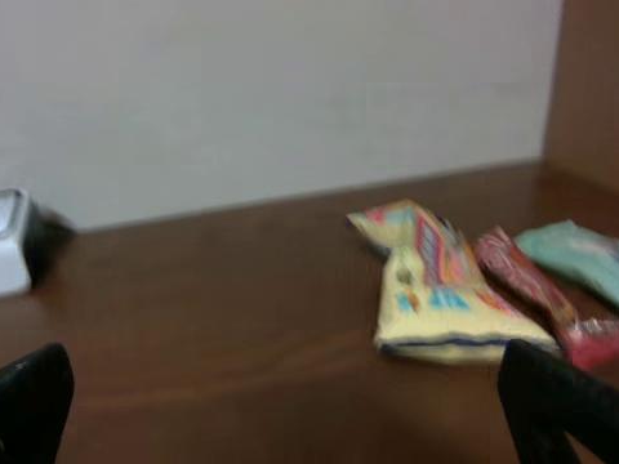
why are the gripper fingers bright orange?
they're not, they're black
depth of the spot at pixel (481, 170) relative to the spot at pixel (299, 61), how much more
Looks like 11.8 centimeters.
The spot at pixel (35, 227) vs the spot at pixel (299, 148): is the first one farther from the camera? (yes/no)
no
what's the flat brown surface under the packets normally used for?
putting things on
Find the distance between the yellow packet seen at (439, 286) and the camera.
Approximately 32.4 centimeters.
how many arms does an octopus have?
an octopus has eight arms.
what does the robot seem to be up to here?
probably reaching for a packet
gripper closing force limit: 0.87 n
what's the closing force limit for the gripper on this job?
the closing force limit is 0.87 n.
How much distance separates the camera from the spot at pixel (414, 119)?
I'd estimate 63.2 centimeters.
